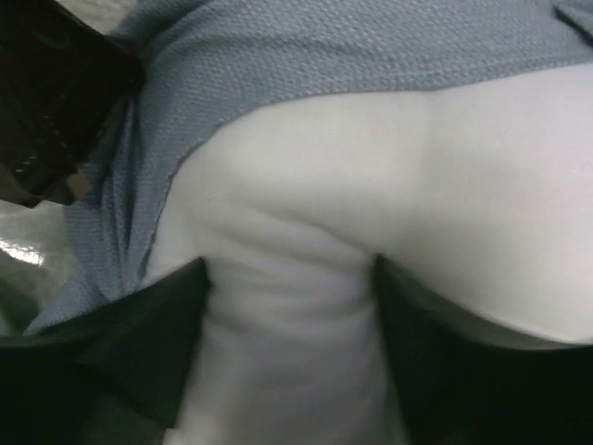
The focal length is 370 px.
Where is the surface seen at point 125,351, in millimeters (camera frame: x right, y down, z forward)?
(-38, 28, 78)

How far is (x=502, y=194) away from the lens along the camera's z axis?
0.12 meters

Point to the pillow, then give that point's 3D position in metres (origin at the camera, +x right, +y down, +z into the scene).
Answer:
[371,185], at (0.023, -0.012, 0.125)

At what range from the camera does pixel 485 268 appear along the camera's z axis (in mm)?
126

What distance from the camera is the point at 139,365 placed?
0.275 feet

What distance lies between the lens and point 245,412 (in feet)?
0.41

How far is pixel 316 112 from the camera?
0.415 ft

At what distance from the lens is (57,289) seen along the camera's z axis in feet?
0.76

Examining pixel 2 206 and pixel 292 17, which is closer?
pixel 292 17

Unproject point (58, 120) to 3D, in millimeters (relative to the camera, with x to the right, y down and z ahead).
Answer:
(-94, -38, 138)

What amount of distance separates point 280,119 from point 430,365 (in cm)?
9.0

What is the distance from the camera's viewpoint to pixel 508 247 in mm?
125

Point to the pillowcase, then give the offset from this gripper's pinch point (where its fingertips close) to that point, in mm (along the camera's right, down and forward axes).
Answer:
(278, 45), offset (-4, -80, -21)

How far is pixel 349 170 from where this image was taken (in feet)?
0.41

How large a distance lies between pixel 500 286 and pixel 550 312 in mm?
19

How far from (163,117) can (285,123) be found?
57 millimetres

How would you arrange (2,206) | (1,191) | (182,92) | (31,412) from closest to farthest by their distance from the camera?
1. (31,412)
2. (1,191)
3. (182,92)
4. (2,206)

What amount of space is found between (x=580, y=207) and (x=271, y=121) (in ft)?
0.36

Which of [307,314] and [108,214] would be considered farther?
[108,214]
